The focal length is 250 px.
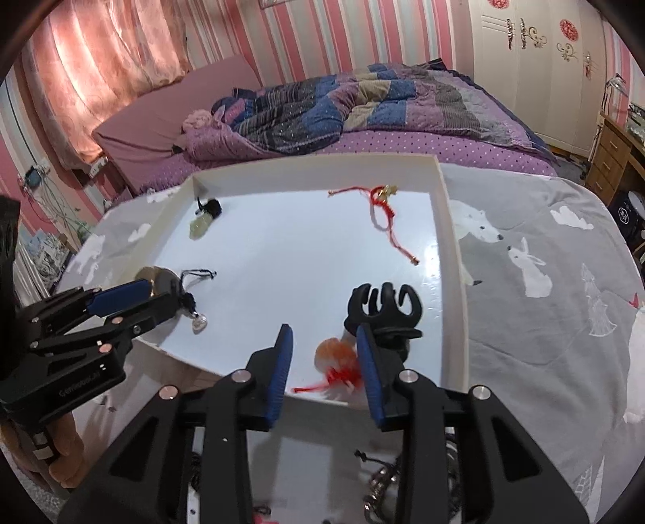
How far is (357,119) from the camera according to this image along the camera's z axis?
3.034 ft

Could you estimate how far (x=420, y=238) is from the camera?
0.21 m

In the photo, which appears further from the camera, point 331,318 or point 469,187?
point 469,187

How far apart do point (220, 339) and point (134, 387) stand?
4.42 inches

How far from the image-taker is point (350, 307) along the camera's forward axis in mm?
145

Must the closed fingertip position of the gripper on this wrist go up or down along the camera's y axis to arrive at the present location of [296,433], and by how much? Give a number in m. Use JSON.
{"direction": "down", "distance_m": 0.071}

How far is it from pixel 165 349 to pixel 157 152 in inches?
65.74

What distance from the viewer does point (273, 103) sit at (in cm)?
135.9

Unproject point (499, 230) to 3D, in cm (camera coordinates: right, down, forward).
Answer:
(16.7, -3.2, 19.1)

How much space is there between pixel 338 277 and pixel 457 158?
80.9cm

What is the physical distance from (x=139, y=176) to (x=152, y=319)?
158.4cm

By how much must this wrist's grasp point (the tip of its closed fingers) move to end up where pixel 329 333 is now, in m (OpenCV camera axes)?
(0.004, 0.012, 0.042)

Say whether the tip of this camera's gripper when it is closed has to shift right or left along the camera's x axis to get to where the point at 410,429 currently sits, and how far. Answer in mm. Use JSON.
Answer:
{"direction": "right", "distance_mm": 23}

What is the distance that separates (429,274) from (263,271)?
0.14m

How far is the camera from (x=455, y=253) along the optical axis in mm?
157

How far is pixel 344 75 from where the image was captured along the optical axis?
166.2 centimetres

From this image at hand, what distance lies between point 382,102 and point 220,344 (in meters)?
1.24

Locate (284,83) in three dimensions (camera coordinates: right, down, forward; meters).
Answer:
(-0.430, -2.044, 2.228)

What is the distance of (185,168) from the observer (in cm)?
112.0

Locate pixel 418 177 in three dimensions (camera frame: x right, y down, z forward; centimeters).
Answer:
(10.0, -9.2, 23.7)

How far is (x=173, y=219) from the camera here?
0.948 ft

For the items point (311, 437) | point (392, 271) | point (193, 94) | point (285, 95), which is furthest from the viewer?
point (193, 94)

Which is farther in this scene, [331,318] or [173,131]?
[173,131]

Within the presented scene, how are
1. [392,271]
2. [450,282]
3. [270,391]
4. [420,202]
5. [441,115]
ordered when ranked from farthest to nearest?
1. [441,115]
2. [420,202]
3. [392,271]
4. [450,282]
5. [270,391]

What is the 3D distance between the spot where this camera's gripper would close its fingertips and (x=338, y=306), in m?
0.06

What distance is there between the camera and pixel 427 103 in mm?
947

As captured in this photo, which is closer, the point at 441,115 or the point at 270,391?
the point at 270,391
